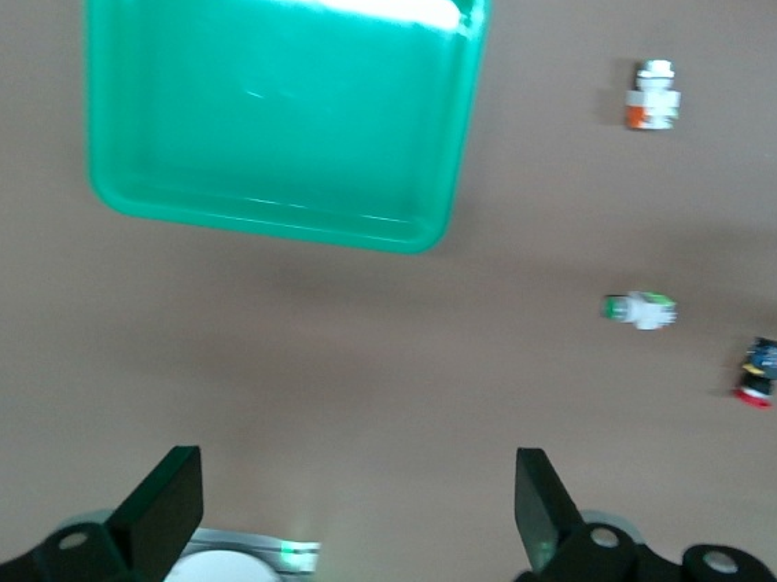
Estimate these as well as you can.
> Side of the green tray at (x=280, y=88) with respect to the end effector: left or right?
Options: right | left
left
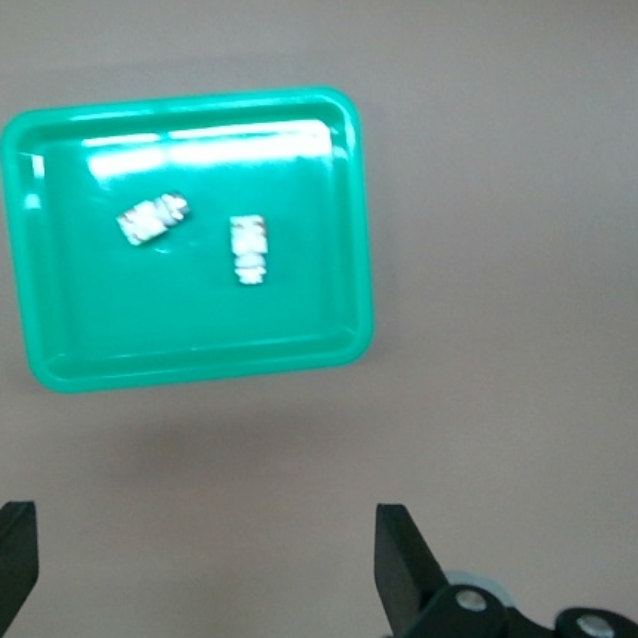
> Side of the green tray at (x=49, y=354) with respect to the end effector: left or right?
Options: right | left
left
